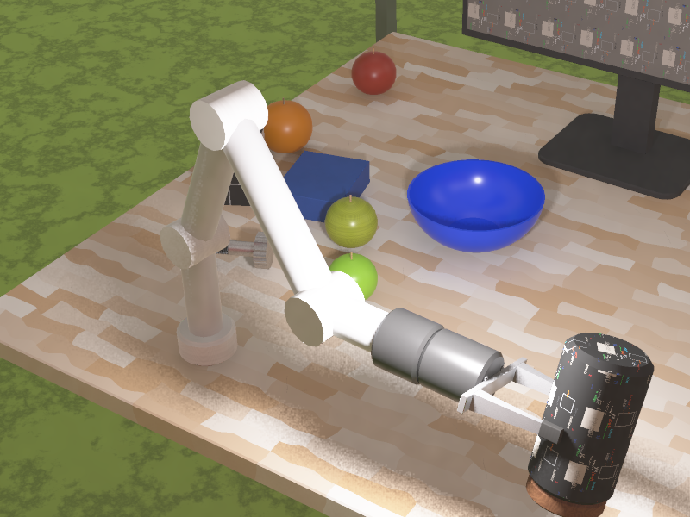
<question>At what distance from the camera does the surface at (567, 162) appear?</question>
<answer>1.74 m or so.</answer>
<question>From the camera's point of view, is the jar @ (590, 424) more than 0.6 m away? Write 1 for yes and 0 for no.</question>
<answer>1</answer>
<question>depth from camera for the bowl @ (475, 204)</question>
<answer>I'd estimate 1.65 m.</answer>
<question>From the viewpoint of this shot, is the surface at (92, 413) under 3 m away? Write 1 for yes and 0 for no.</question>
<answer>1</answer>
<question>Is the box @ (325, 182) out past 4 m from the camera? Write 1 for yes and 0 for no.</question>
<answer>0</answer>
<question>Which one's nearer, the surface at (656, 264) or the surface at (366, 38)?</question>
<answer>It's the surface at (656, 264).</answer>
